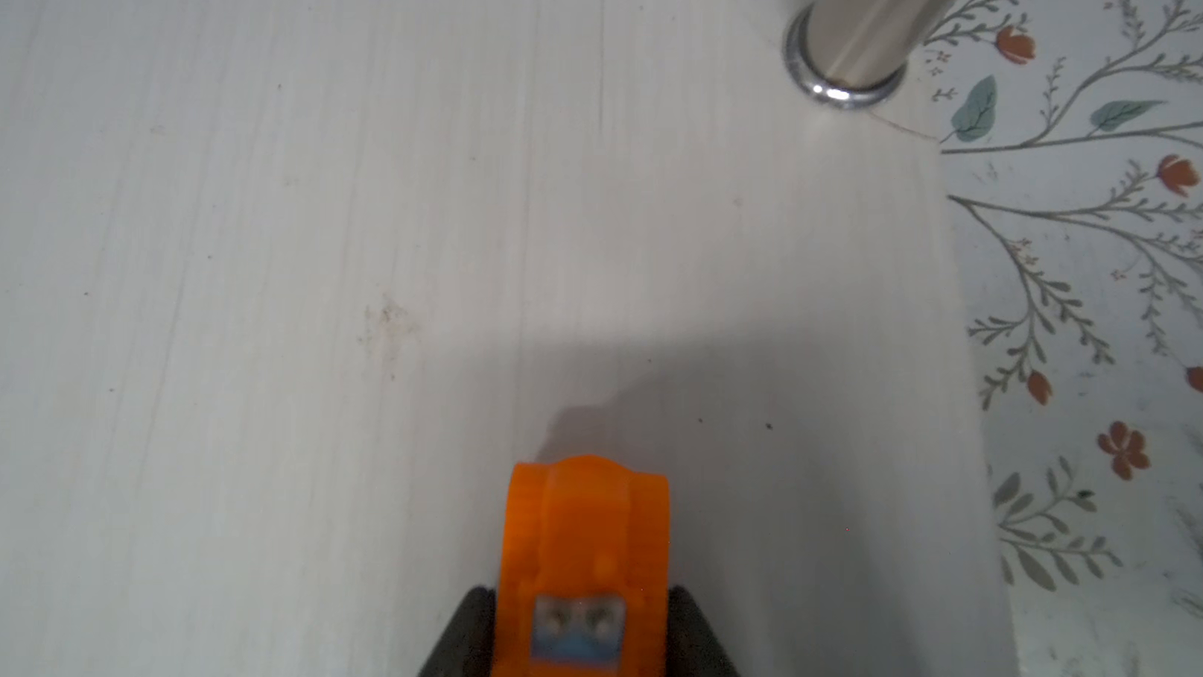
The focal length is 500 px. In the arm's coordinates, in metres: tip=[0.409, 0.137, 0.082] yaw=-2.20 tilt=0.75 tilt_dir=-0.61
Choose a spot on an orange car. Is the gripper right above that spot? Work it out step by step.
Orange car: pixel (578, 658)
Going straight down, the gripper lands at: (574, 615)
Offset right in the image ≈ 0.001 m
Offset up in the image ≈ 0.000 m
Image right, in the arm's axes = (cos(yaw), sin(yaw)) = (cos(-2.20), sin(-2.20)) = (-0.589, -0.808)
Image up, in the arm's axes = (-sin(yaw), cos(yaw)) = (0.808, -0.589)
Move = offset right × image right + offset up × image up = 0.001 × (-0.589, -0.808) + 0.000 × (0.808, -0.589) = (-0.001, -0.001) m
New position = tip + move = (0.409, 0.137) + (-0.001, -0.001) = (0.408, 0.136) m
Length of the move = √((-0.001)² + (-0.001)²) = 0.001 m
Lined up (within 0.02 m)? 0.001 < 0.02, so yes
